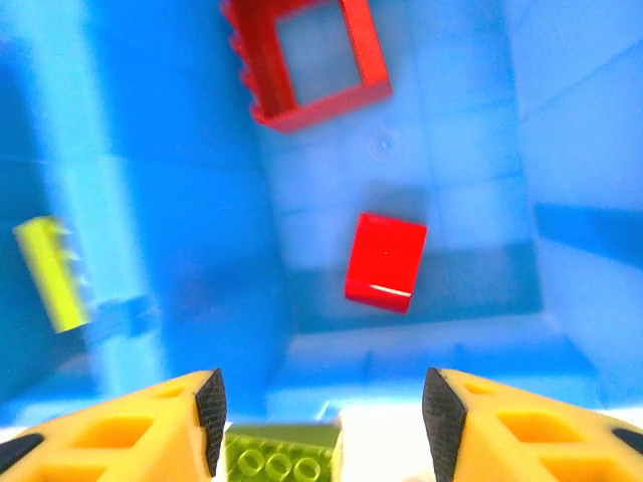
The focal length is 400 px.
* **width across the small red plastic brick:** 3.2 centimetres.
